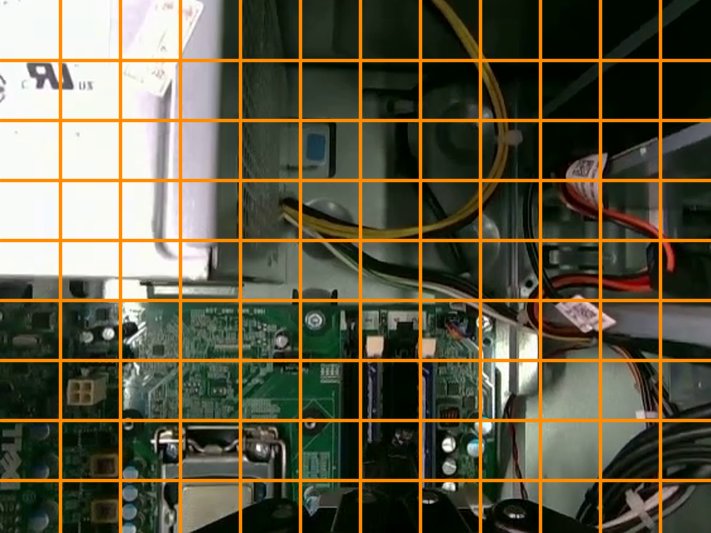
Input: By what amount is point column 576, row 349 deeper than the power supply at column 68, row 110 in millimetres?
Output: 162
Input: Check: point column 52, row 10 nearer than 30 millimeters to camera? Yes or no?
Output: No
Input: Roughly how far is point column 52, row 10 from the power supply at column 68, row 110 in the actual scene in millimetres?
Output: 15
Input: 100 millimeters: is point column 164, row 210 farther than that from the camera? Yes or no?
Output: No
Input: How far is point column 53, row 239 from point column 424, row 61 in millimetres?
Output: 186
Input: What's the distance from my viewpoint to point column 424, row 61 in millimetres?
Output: 219
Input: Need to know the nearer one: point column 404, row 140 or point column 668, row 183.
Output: point column 668, row 183
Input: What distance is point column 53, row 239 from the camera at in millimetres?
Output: 71
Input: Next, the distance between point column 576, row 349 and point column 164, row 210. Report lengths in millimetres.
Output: 213
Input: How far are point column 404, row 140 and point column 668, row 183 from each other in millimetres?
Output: 107
